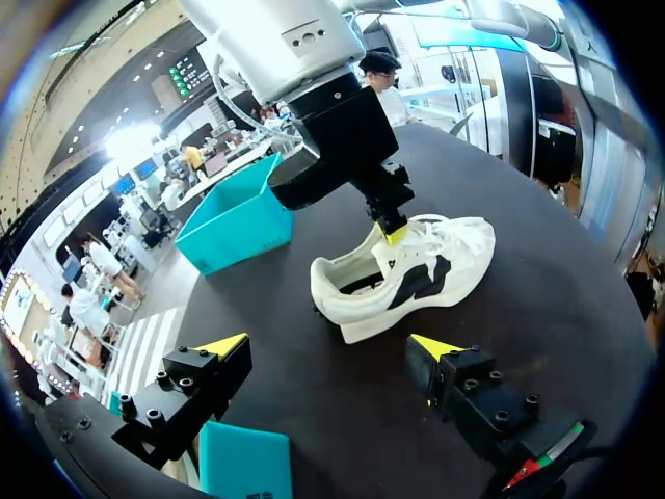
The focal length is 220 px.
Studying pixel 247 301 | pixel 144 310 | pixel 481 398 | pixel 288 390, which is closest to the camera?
pixel 481 398

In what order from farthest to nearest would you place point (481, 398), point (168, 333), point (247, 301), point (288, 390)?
point (168, 333) → point (247, 301) → point (288, 390) → point (481, 398)

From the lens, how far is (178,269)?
8.616 ft

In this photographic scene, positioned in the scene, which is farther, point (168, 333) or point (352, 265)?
point (168, 333)

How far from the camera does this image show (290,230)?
54.1 cm

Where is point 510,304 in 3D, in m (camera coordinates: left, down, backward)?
(-0.254, 0.069, -0.227)

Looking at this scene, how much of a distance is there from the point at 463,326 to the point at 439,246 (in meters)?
0.11

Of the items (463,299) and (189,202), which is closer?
(463,299)

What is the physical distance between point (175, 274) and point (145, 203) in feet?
10.93

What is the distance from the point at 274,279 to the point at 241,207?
0.17m

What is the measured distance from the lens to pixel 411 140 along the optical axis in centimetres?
72.6

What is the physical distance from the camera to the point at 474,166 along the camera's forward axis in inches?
18.67

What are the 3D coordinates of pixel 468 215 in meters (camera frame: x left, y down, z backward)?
(-0.274, -0.078, -0.371)

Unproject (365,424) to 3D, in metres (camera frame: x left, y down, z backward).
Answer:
(-0.042, 0.202, -0.202)

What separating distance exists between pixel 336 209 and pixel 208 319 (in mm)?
411

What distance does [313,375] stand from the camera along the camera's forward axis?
273mm

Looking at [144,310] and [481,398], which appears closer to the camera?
[481,398]

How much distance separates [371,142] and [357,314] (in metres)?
0.18

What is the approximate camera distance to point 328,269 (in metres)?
0.27

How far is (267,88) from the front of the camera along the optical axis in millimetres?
111

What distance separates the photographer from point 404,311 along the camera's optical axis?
0.27 m

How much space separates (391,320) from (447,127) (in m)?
3.81

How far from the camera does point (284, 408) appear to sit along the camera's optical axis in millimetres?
247
